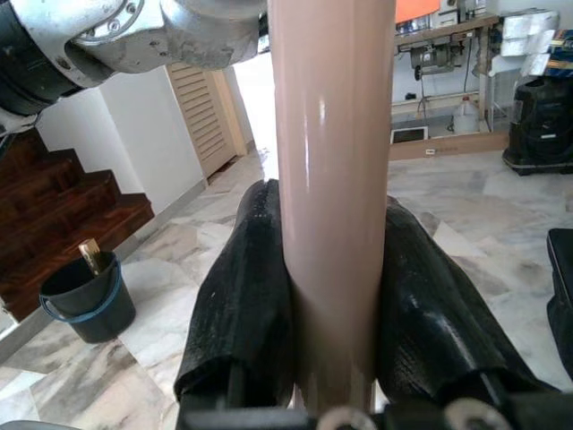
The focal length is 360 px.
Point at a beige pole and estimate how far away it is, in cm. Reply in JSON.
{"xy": [333, 45], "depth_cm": 5.5}
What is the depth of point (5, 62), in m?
0.189
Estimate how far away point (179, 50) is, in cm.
19.1
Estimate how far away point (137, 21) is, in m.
0.172
